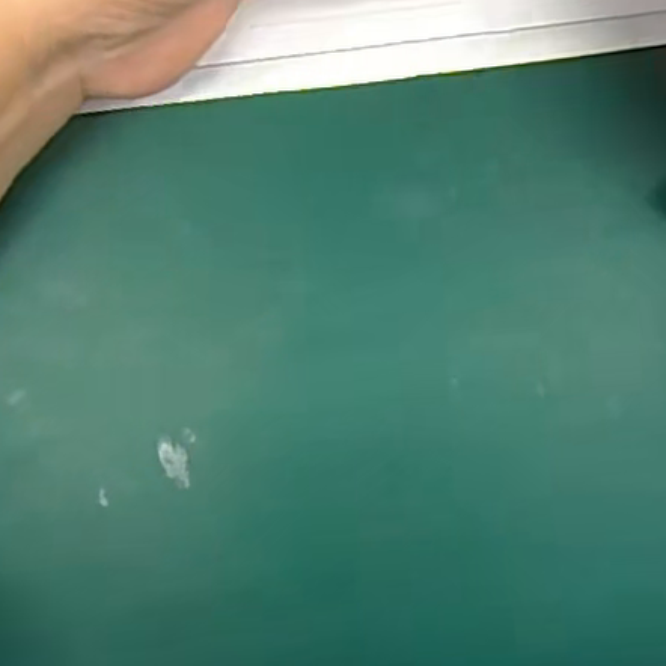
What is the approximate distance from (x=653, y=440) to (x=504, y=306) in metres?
0.056

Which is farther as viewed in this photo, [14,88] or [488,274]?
[488,274]

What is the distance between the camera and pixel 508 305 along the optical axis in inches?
9.46

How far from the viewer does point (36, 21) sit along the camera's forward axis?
158mm

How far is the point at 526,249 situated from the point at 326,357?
0.198 feet

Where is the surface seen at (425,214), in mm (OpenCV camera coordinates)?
(25, -31, 235)

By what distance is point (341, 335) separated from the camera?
0.238m

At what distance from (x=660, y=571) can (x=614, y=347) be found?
66mm

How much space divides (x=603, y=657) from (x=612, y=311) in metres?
0.098

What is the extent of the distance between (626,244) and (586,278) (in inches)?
0.52

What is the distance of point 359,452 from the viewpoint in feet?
0.803

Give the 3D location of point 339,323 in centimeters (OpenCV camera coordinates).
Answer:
(0.2, -0.3, 23.8)

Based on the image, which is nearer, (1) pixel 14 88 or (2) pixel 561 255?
(1) pixel 14 88

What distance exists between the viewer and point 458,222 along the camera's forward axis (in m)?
0.236

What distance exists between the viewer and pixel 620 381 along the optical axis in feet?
0.790

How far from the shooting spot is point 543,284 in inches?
9.39

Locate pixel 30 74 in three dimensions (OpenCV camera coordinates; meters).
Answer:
(-0.055, -0.047, 0.167)

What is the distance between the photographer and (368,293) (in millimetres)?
238

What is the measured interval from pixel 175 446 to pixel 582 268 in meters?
0.114

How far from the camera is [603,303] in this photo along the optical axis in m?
0.236
